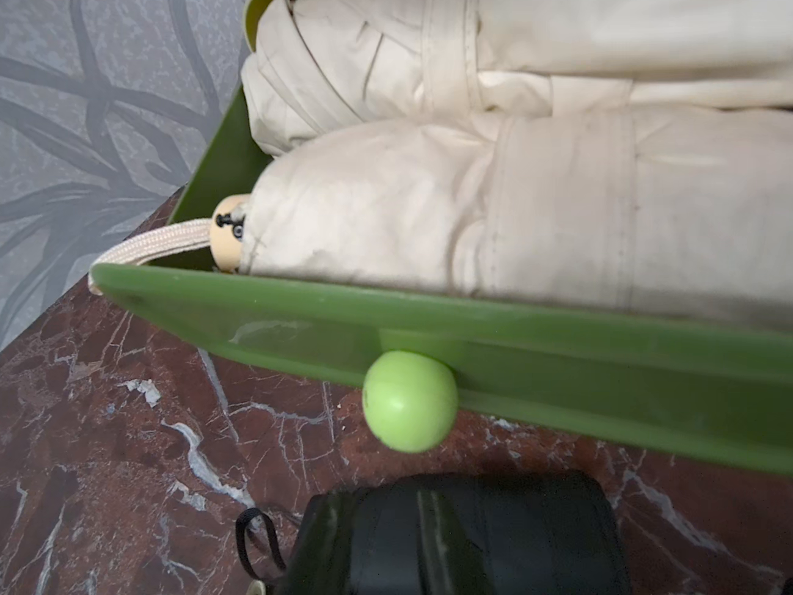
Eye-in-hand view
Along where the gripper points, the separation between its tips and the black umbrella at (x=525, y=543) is 0.049 m.
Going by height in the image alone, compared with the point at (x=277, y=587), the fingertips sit higher.
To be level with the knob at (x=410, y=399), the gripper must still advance 0.010 m.
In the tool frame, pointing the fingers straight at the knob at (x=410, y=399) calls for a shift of 0.006 m to the right and 0.021 m up.
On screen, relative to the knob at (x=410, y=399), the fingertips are lower.
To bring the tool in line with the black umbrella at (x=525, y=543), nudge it right.
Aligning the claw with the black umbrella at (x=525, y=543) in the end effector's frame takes 0.061 m to the right and 0.090 m down.
